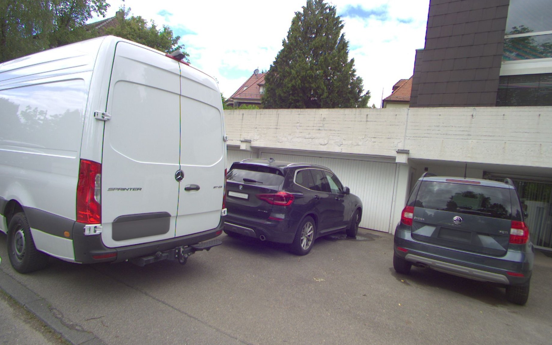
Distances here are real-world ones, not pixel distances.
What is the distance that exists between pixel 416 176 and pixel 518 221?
6.46 metres

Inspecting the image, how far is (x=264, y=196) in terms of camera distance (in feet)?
16.3

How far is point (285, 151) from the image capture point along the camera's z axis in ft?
35.5

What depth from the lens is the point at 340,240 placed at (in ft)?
23.5

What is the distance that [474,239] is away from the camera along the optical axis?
156 inches

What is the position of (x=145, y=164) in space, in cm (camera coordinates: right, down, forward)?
(-134, -8, 311)

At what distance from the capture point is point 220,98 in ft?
13.6

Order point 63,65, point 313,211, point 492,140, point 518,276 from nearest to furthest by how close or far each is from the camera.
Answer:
point 63,65 < point 518,276 < point 313,211 < point 492,140

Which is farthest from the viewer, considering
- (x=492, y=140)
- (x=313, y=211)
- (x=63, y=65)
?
(x=492, y=140)

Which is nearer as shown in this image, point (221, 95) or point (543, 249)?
point (221, 95)

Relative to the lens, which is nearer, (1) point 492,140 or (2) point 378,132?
(1) point 492,140

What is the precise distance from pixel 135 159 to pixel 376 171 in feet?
24.7

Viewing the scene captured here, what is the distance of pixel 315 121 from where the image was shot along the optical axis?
376 inches

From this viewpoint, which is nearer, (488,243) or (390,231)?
(488,243)

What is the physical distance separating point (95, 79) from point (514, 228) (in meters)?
5.08

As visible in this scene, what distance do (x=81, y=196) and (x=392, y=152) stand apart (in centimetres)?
751

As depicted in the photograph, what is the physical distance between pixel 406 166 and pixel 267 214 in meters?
5.43

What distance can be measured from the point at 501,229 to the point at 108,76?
4.88m

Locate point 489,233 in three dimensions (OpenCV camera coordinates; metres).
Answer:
(2.81, 0.78, 3.86)

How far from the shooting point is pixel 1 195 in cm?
378

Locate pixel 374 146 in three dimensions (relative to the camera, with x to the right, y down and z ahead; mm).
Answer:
(2846, -704, 8538)

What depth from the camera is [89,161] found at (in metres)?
2.76

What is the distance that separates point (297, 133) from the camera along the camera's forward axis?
32.5 ft
